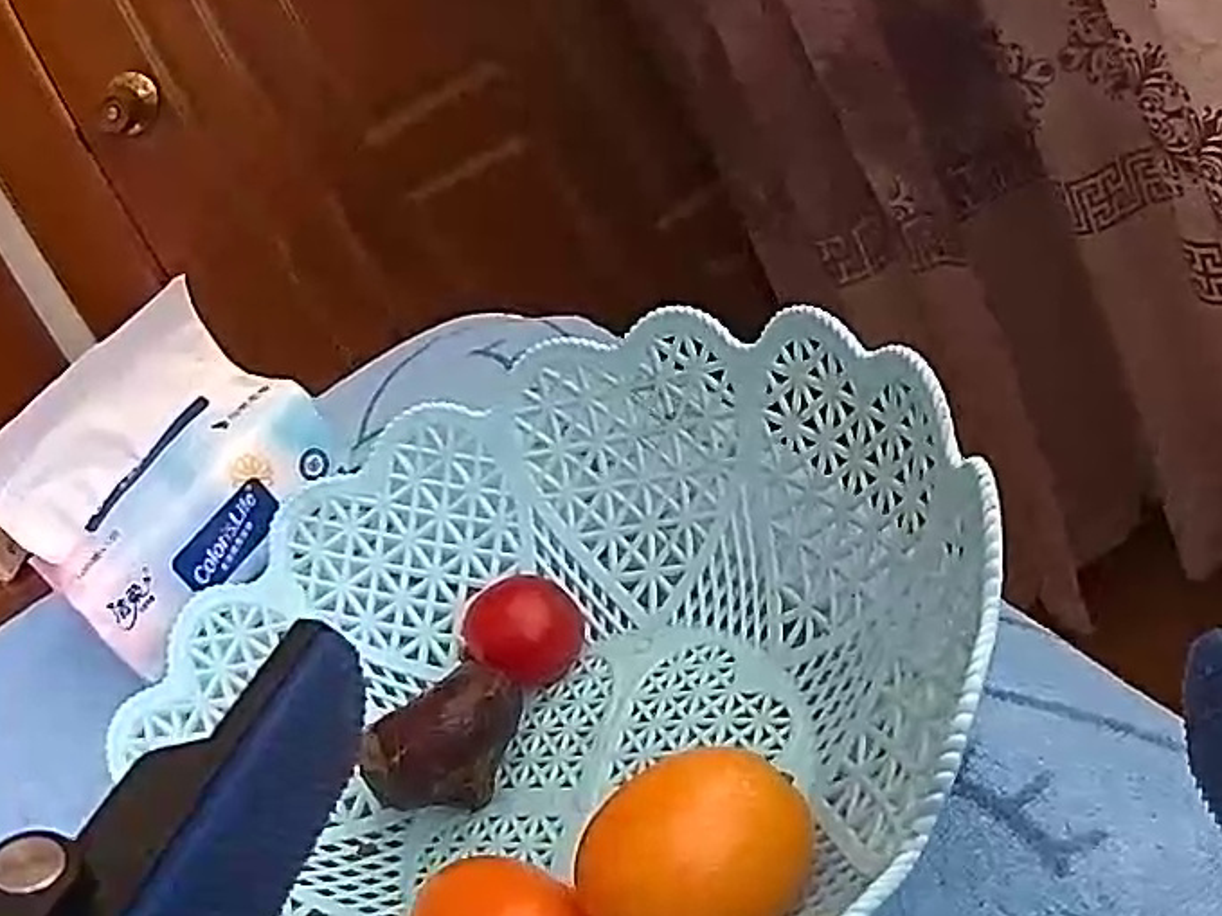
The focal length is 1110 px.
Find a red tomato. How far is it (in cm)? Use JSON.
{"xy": [521, 627], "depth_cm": 25.3}
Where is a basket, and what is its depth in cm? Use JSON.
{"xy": [771, 529], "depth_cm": 25.5}
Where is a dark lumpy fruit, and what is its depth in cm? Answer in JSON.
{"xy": [440, 747], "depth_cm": 21.8}
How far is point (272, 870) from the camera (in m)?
0.088
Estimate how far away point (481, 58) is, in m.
1.182
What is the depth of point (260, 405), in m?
0.387
